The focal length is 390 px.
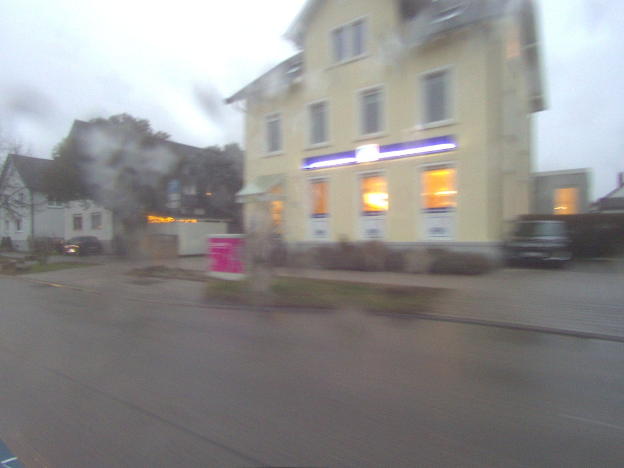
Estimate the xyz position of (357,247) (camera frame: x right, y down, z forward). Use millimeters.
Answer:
(1764, 505, 15195)

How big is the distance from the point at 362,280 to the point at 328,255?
4061 millimetres

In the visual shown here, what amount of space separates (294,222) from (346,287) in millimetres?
8754

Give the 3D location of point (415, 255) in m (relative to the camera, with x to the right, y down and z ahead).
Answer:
(3.58, 0.71, 13.84)

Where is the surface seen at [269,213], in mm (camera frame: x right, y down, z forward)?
(-2254, -1026, 20289)

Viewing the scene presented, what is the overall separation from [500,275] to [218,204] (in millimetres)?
20870

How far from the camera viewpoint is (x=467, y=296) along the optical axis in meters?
8.79

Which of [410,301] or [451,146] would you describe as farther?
[451,146]

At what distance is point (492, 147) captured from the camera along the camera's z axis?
14.0 m

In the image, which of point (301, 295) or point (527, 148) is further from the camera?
point (527, 148)

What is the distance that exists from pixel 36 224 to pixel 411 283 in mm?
41066

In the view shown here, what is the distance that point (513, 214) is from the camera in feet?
57.0

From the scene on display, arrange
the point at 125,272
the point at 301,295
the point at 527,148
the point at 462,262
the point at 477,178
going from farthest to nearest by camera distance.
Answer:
the point at 527,148, the point at 125,272, the point at 477,178, the point at 462,262, the point at 301,295

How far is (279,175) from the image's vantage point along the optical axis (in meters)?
19.5

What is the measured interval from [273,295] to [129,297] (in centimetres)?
406

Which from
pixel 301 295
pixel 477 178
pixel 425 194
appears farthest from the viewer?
pixel 425 194

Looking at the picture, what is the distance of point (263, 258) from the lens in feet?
32.4

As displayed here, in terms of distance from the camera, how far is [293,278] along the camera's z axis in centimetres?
1272

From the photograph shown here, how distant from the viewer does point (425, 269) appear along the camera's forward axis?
12.9 m

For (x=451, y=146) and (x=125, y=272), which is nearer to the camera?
(x=451, y=146)

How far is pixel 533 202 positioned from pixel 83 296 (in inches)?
901

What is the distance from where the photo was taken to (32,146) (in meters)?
28.5

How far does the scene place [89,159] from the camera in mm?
22073
